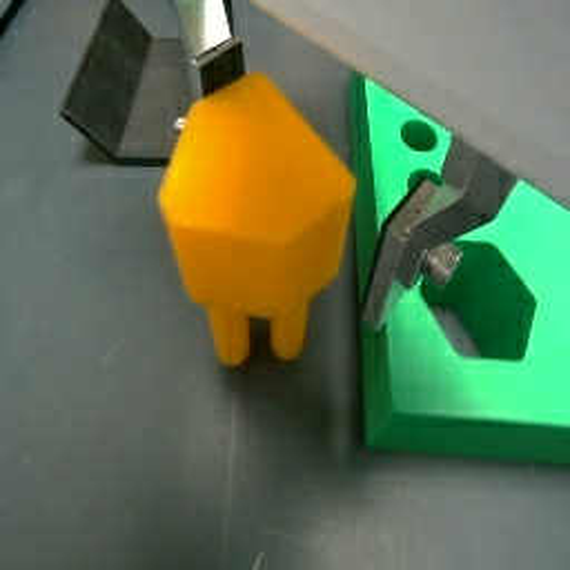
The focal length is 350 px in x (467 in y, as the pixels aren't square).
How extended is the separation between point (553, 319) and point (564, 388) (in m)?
0.025

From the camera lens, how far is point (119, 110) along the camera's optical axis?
0.878 feet

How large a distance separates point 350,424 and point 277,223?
10.8 cm

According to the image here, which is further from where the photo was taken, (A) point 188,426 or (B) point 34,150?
(B) point 34,150

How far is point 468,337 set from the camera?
204 mm

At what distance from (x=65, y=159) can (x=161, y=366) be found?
159 millimetres

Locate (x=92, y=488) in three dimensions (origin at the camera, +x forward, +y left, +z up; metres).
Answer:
(0.172, 0.093, -0.076)

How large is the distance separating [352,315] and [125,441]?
5.41 inches

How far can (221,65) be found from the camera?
0.499ft

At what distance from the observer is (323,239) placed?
12.3 cm

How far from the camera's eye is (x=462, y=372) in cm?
14.4

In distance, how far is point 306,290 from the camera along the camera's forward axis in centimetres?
13.6

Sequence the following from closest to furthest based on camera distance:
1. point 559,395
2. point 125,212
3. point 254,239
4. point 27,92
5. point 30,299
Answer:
point 254,239 < point 559,395 < point 30,299 < point 125,212 < point 27,92

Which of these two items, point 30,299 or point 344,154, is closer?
point 30,299

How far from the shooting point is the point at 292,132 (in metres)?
0.126

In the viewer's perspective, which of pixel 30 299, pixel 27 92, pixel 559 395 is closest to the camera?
pixel 559 395

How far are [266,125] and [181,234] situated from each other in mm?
44

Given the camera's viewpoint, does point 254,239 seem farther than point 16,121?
No

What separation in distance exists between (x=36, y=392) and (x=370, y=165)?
0.688ft

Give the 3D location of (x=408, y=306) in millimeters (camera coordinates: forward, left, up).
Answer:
(157, -59, -7)

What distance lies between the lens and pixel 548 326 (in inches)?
6.03

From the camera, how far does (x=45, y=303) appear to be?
214 mm

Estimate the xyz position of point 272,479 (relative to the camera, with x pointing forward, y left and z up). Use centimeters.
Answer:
(17.4, 0.3, -7.3)
